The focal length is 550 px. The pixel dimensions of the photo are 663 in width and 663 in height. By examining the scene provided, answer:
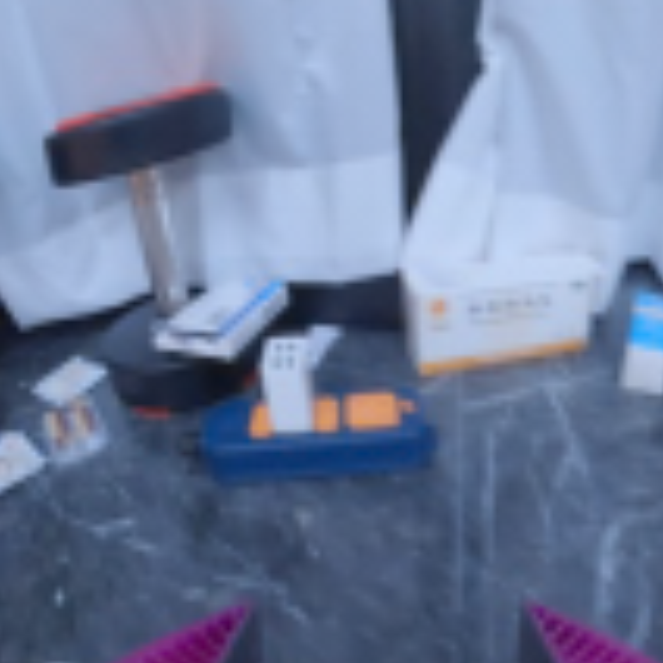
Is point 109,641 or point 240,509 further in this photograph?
point 240,509

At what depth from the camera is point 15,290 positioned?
561 millimetres

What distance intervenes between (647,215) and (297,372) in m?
0.491

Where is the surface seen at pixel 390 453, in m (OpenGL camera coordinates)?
(0.041, -0.085, -0.375)

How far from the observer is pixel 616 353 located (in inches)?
18.89

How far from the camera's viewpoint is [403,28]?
1.387 ft

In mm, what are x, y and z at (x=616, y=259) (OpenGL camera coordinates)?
(280, 80, -492)

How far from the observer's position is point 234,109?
0.459m

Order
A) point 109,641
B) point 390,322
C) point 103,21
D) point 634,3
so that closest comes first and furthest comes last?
point 109,641 < point 634,3 < point 103,21 < point 390,322

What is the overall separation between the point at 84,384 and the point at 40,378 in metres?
0.082

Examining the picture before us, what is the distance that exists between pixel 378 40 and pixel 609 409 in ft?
1.188

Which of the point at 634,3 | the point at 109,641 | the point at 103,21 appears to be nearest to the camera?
the point at 109,641

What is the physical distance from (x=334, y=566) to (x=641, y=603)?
18.8 centimetres

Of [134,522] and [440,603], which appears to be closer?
[440,603]

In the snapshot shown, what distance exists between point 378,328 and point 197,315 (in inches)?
7.51

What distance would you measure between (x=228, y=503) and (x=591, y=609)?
25.2cm

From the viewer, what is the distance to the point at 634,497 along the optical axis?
323 mm

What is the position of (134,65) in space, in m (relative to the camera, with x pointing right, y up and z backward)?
(-0.188, 0.252, -0.443)

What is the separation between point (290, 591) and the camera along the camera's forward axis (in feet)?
0.980

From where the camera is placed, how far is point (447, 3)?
1.345 feet

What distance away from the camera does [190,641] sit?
0.392 feet

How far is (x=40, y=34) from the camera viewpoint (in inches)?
15.74

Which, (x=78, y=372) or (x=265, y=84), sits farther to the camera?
(x=78, y=372)
